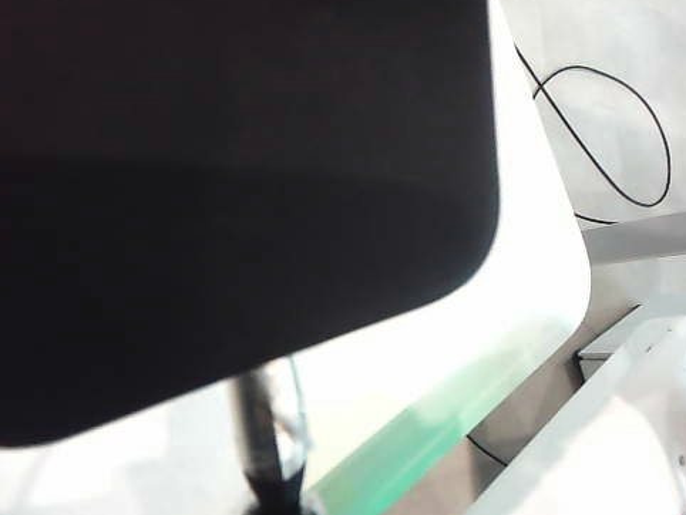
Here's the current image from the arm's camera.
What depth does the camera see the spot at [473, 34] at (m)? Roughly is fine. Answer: approximately 0.09 m
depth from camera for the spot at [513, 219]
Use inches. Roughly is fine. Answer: approximately 16 in
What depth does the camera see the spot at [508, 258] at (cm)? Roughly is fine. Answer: approximately 39 cm
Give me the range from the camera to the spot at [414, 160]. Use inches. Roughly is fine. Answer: approximately 3 in
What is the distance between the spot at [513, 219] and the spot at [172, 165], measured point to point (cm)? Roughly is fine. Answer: approximately 35 cm
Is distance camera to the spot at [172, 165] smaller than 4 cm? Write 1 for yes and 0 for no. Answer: 0
